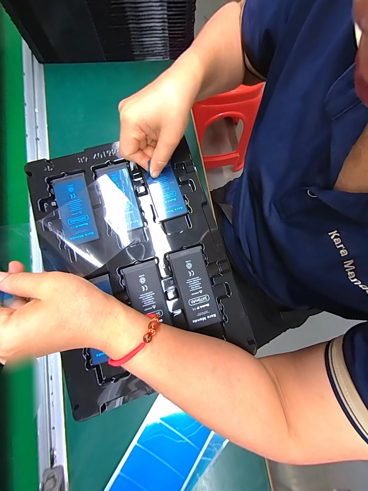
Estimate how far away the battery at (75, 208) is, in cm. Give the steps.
Edges: (67, 176), (83, 243)
Real span: about 9.4 cm
Span in pixels = sqrt((83 - 67)^2 + (243 - 176)^2) = 69 px
Focal length: about 190 px
Distance = focal length * real span / span in pixels = 190 * 9.4 / 69 = 25.9 cm
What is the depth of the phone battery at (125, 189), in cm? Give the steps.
Edges: (110, 165), (129, 231)
Real span: about 9.4 cm
Span in pixels = sqrt((129 - 110)^2 + (231 - 165)^2) = 69 px
Distance = focal length * real span / span in pixels = 190 * 9.4 / 69 = 25.9 cm
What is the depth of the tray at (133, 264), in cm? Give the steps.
Edges: (96, 146), (153, 392)
Real span: about 33.5 cm
Span in pixels = sqrt((153 - 96)^2 + (392 - 146)^2) = 253 px
Distance = focal length * real span / span in pixels = 190 * 33.5 / 253 = 25.2 cm
